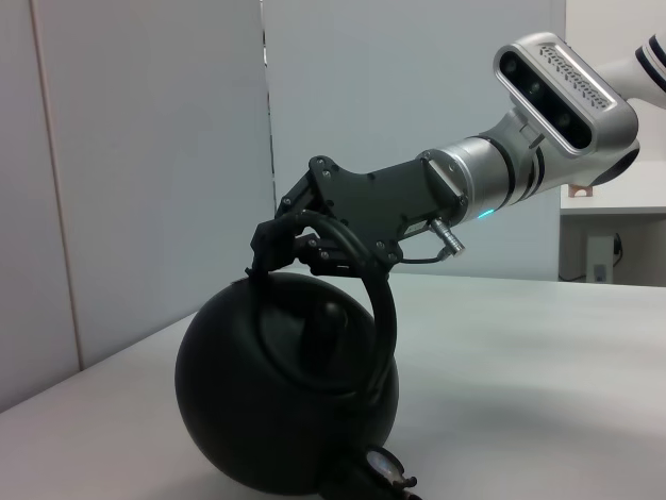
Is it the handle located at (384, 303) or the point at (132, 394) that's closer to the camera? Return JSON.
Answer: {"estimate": "handle located at (384, 303)"}
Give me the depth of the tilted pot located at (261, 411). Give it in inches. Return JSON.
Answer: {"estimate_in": 12.6}
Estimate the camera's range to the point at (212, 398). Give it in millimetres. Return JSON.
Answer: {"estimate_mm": 331}
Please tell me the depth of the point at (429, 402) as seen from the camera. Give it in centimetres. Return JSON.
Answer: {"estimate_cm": 51.5}
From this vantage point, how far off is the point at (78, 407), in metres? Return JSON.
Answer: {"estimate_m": 0.545}
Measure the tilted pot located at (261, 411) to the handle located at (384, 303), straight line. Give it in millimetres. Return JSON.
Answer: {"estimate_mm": 81}
